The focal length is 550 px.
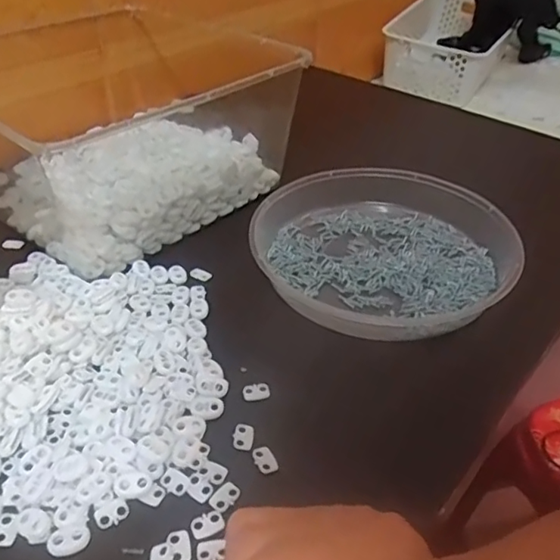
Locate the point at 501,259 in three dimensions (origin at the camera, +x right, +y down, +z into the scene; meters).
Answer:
(0.203, -0.019, 0.505)

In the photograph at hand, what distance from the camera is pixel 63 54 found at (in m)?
0.671

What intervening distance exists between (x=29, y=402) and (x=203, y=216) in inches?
9.73

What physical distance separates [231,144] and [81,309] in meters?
0.276

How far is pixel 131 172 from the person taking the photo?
1.743 ft

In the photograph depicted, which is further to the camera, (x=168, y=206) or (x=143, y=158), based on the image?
(x=143, y=158)

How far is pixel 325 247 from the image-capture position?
1.744 ft

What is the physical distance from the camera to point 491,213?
52.6 centimetres

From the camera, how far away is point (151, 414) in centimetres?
36.8

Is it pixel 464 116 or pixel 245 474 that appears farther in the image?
pixel 464 116

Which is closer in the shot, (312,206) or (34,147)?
(34,147)

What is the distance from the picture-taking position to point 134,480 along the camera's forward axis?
333mm

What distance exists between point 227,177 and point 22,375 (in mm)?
267

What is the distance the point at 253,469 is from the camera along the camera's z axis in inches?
13.66

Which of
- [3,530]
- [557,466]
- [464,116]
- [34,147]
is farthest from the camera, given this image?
[464,116]

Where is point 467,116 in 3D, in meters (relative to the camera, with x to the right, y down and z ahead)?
(0.279, -0.243, 0.821)

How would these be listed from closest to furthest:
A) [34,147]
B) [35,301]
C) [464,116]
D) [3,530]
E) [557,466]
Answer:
1. [3,530]
2. [34,147]
3. [35,301]
4. [557,466]
5. [464,116]

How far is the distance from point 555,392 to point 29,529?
1.490 metres

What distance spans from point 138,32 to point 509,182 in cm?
57.0

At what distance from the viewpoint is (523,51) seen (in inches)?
49.92

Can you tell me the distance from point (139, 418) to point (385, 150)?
0.727 metres

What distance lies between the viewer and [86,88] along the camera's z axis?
0.713m

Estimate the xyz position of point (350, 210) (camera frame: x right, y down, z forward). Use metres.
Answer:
(0.073, -0.073, 0.578)
